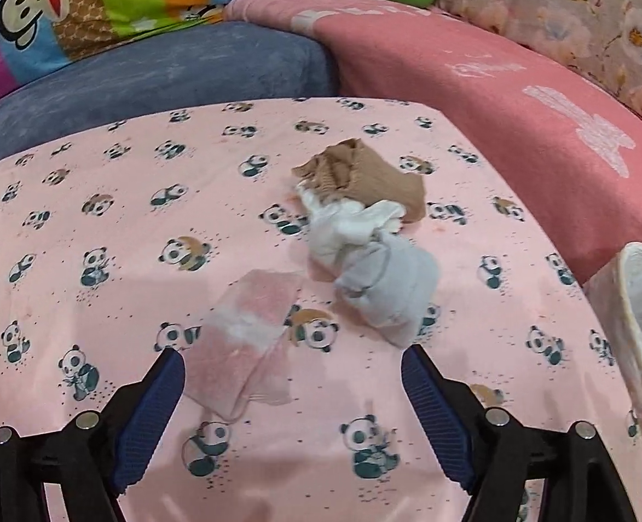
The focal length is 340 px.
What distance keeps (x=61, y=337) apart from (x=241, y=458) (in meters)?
0.143

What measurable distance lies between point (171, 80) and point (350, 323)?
0.504 m

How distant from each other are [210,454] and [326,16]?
0.768 meters

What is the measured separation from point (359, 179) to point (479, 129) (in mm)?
328

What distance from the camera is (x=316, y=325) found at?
0.199 m

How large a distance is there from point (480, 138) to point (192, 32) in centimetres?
72.9

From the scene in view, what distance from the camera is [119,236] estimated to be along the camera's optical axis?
0.227m

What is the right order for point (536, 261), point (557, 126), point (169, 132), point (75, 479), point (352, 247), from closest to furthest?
point (75, 479) → point (352, 247) → point (536, 261) → point (169, 132) → point (557, 126)

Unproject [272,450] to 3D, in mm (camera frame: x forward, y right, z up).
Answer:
(151, -23, -97)

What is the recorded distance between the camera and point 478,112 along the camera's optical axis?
0.420 metres

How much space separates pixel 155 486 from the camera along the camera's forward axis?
0.130 metres

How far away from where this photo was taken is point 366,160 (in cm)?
22.5

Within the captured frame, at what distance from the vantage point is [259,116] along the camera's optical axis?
0.348 meters

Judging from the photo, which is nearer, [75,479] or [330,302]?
[75,479]

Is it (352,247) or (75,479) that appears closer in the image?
(75,479)

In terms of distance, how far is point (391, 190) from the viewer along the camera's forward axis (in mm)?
225

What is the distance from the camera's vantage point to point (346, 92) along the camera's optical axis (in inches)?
25.81

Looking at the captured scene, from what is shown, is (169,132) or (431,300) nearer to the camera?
(431,300)

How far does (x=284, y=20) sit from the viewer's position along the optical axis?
636 mm

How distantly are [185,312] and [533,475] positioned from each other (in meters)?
0.195

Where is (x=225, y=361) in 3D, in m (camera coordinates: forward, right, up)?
(0.161, -0.048, -0.051)

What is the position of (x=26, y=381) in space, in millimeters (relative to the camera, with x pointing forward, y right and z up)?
(147, -191, -80)

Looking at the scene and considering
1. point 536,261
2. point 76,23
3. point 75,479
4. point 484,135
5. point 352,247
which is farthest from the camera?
point 76,23
